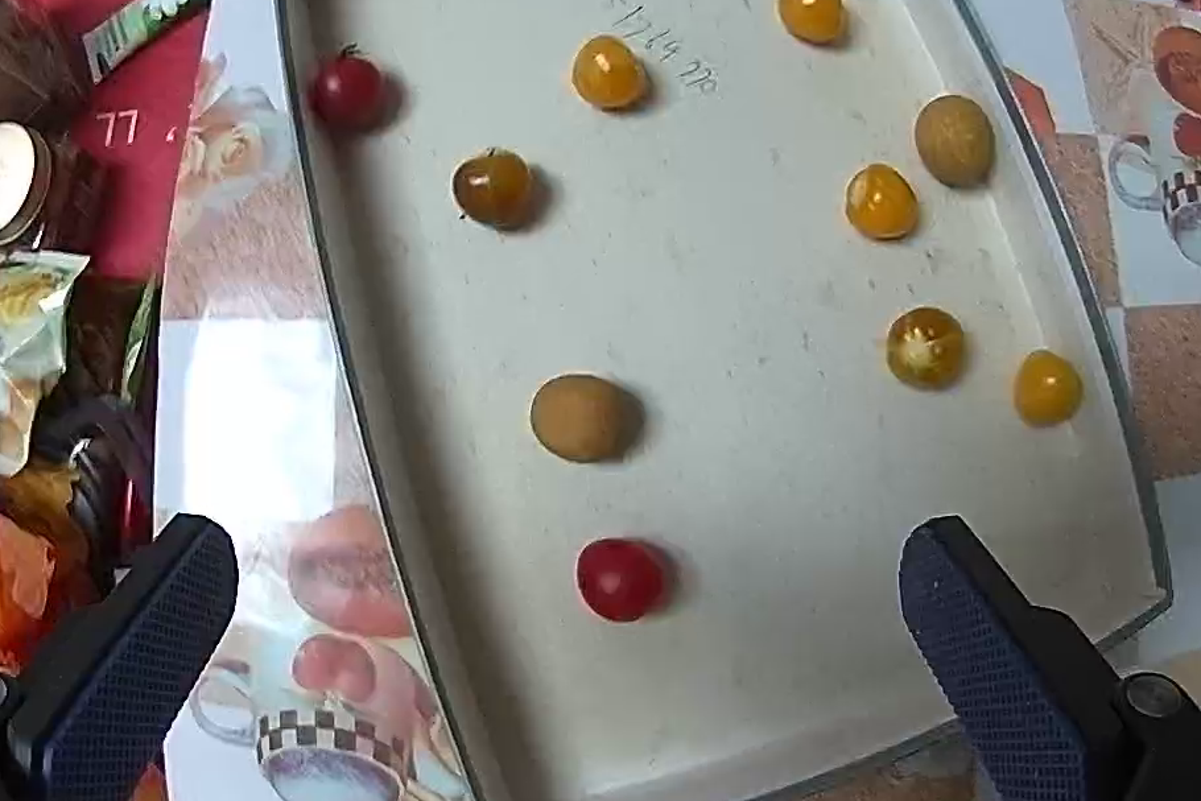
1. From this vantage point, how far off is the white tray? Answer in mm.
239 mm.
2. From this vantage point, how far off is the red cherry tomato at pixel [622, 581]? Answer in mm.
203 mm.
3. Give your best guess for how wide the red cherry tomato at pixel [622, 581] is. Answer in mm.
24 mm.
